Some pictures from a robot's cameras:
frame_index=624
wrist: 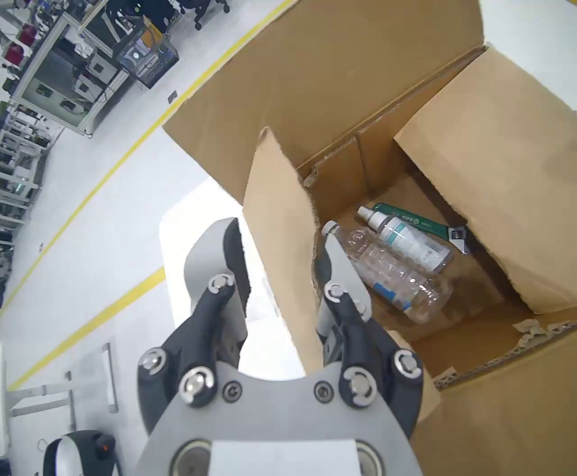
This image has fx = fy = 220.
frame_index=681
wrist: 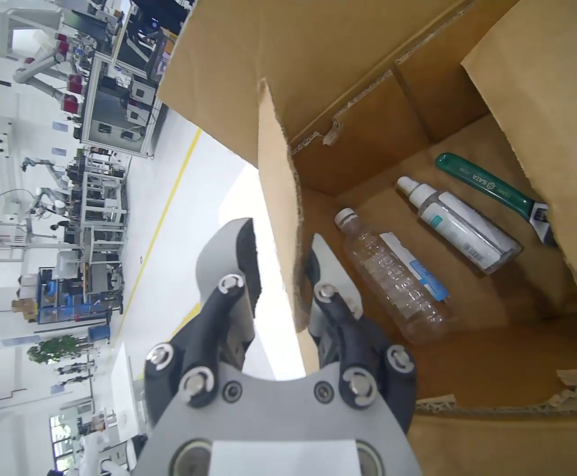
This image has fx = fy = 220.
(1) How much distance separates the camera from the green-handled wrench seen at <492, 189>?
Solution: It's about 20.9 cm away.
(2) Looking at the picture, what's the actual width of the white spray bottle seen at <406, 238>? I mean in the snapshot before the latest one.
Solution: Just about 3.9 cm.
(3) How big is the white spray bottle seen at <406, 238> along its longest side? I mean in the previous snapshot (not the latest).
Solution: Around 13.4 cm long.
